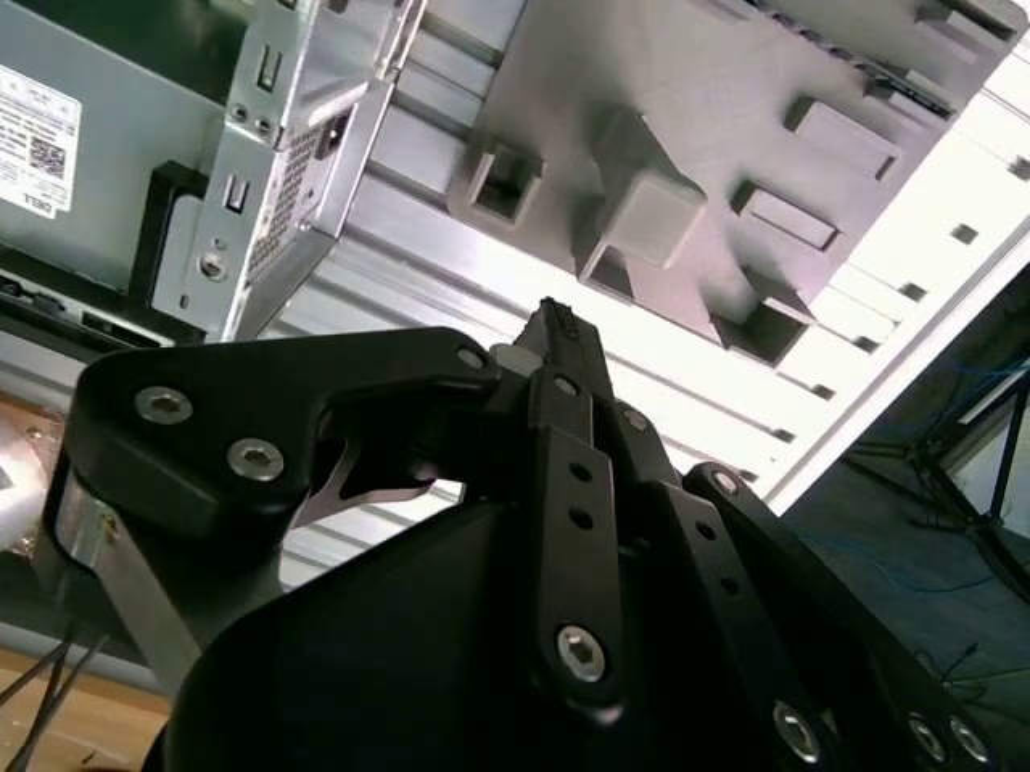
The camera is 0.35 metres above the table.
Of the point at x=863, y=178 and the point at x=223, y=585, the point at x=863, y=178 is lower.
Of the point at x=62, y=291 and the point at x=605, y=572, the point at x=605, y=572 is higher.
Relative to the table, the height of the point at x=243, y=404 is 0.28 metres.
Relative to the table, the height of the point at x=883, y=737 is 0.30 metres.
